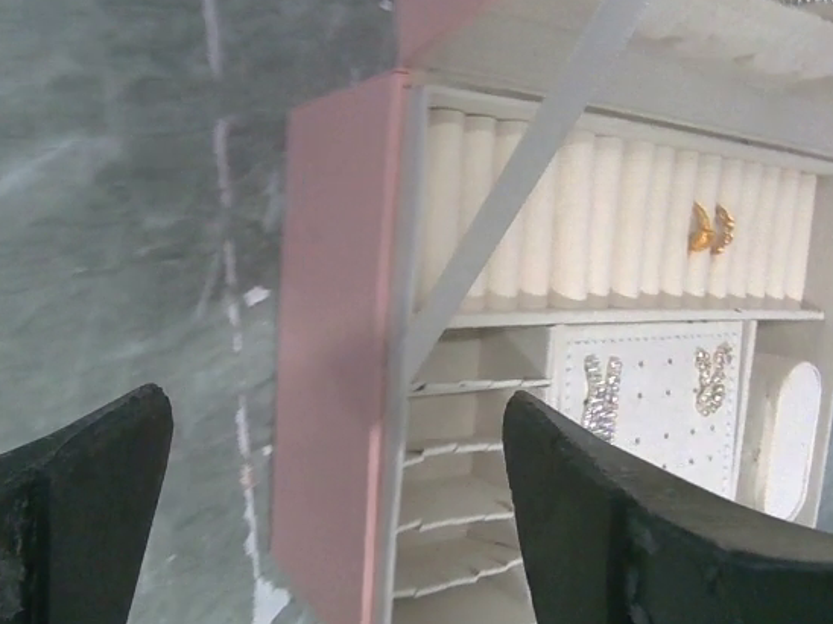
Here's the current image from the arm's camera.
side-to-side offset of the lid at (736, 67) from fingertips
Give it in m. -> Best guess: 0.116 m right.
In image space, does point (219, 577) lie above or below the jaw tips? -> Point (219, 577) appears below the jaw tips in the frame.
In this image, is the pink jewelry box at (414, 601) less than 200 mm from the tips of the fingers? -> yes
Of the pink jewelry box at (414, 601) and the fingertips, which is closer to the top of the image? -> The fingertips are closer to the top edge than the pink jewelry box at (414, 601).
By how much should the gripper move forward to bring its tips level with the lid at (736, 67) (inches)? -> 3.9 in ahead.
